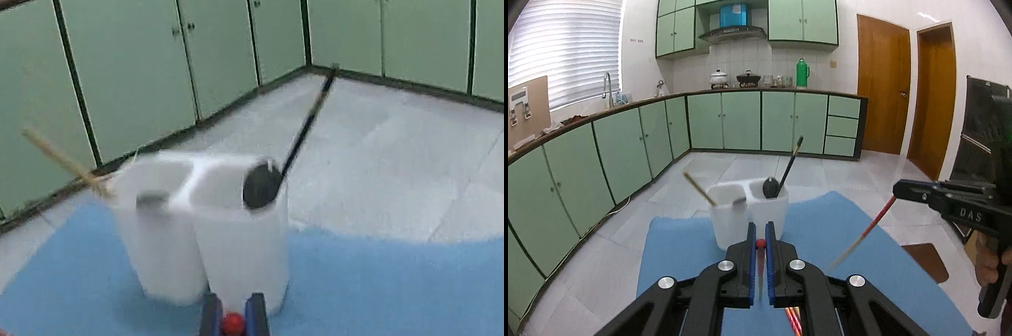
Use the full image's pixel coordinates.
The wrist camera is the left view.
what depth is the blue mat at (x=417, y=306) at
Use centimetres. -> Around 37.8 centimetres.
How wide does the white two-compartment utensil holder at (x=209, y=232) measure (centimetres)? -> Around 14.2 centimetres.
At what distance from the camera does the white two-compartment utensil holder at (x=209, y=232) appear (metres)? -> Around 0.347 metres.
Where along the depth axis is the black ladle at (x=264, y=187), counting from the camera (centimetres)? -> Around 36.5 centimetres.
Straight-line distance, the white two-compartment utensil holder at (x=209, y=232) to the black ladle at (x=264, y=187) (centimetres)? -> Around 5.8 centimetres.
